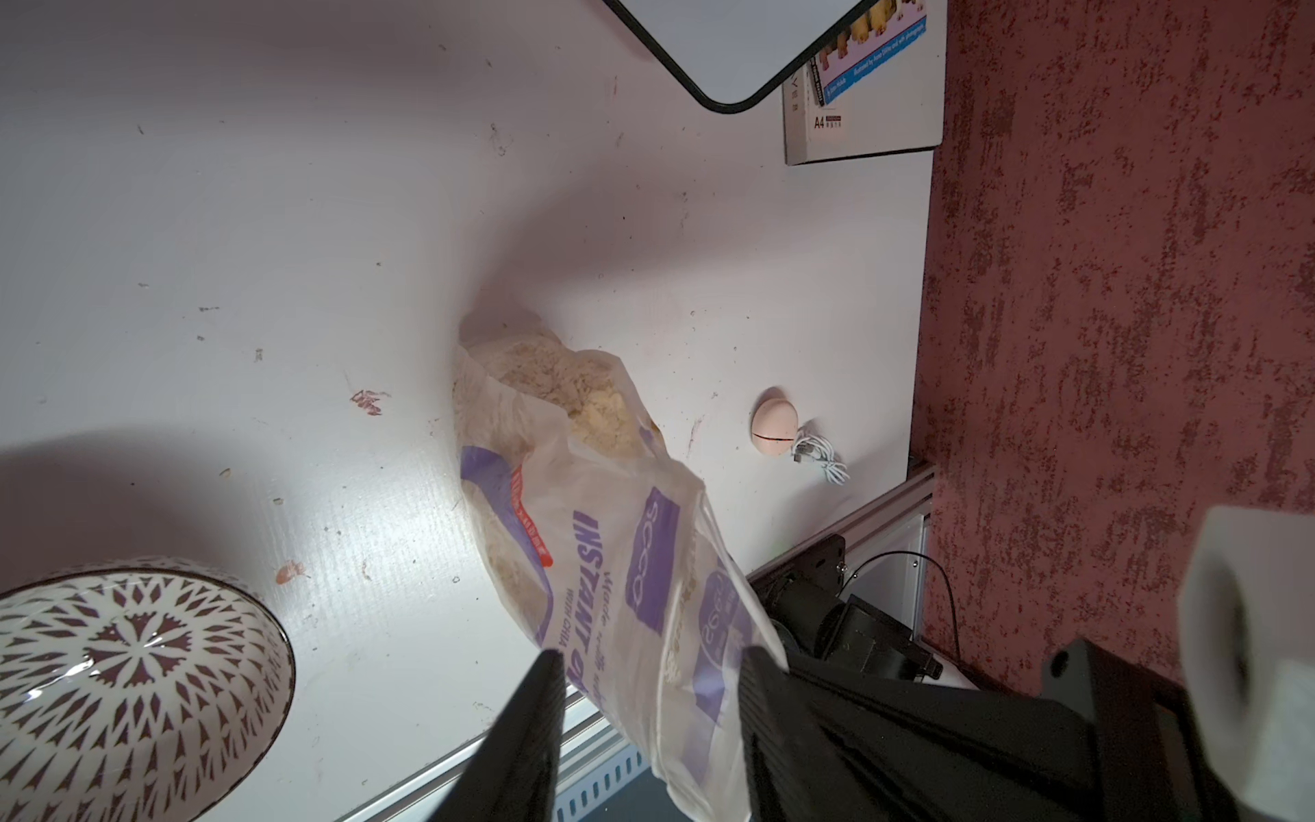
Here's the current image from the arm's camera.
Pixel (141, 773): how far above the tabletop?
3 centimeters
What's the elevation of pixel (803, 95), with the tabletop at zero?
2 centimeters
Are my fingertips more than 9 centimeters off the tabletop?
yes
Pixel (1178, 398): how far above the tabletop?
21 centimeters
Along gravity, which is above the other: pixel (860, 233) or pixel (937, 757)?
pixel (937, 757)
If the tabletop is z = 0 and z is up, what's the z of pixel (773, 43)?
9 centimeters
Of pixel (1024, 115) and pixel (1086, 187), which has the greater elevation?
pixel (1086, 187)
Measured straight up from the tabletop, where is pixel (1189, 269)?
20 centimeters
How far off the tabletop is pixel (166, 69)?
0 centimeters
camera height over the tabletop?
29 centimeters
